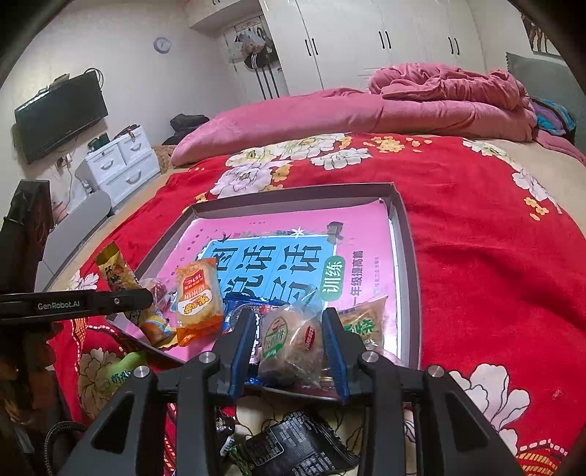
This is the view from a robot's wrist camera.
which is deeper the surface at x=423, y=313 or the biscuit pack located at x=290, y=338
Of the surface at x=423, y=313 and the biscuit pack located at x=290, y=338, the more distant from the viewpoint is the surface at x=423, y=313.
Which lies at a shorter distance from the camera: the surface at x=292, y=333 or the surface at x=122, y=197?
Measured from the camera, the closer of the surface at x=292, y=333 and the surface at x=122, y=197 is the surface at x=292, y=333.
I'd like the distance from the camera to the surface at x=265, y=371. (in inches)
The z-distance from the camera to the surface at x=265, y=371 is 4.3 inches.
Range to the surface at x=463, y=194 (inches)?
The distance from the camera to the surface at x=463, y=194 is 8.4 inches.
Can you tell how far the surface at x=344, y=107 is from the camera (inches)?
From where the picture was taken, the surface at x=344, y=107 is about 20.6 inches away.
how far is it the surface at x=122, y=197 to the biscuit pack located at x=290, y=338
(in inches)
Measured point to point, the surface at x=122, y=197 and the biscuit pack located at x=290, y=338 are 64.4 inches apart.
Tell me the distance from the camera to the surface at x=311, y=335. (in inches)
By my estimate, the surface at x=311, y=335 is 3.9 inches from the camera.
